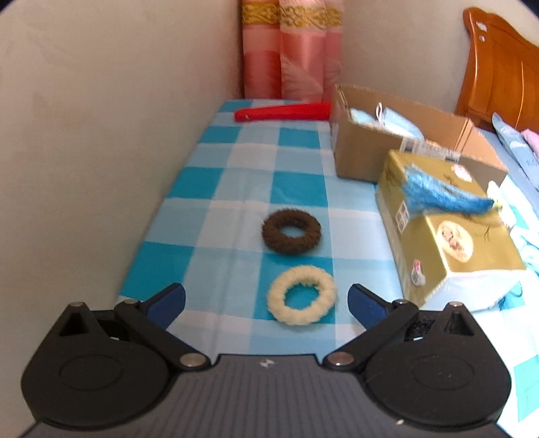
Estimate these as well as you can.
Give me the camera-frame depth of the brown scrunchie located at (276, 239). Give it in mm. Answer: Roughly 191 mm.
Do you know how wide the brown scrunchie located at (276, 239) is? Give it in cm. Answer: I'd put it at 4.7 cm.
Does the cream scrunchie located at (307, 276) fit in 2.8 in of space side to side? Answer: yes
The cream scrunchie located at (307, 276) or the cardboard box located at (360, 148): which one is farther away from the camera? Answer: The cardboard box is further.
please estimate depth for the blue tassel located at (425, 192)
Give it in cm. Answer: Depth: 14.6 cm.
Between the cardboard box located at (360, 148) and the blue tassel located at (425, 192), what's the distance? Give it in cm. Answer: Around 9.8 cm, point to point.
